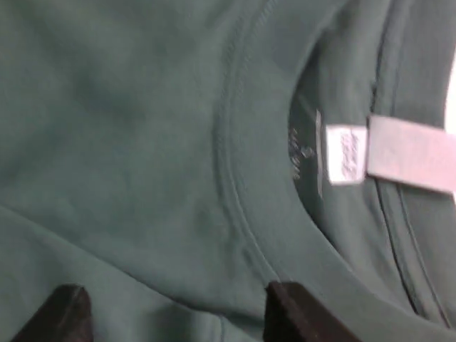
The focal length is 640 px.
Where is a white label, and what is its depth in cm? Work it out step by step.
Position in the image: (347, 137)
Edges: (346, 125), (346, 184)
Size in pixels = 184 - 125 = 59 px
Physical size ≈ 2.2 cm
Depth = focal length × physical size / size in pixels = 640 × 2.2 / 59 = 23.9 cm
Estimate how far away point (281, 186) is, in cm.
24.6
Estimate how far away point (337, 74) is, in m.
0.245
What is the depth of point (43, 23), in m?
0.239
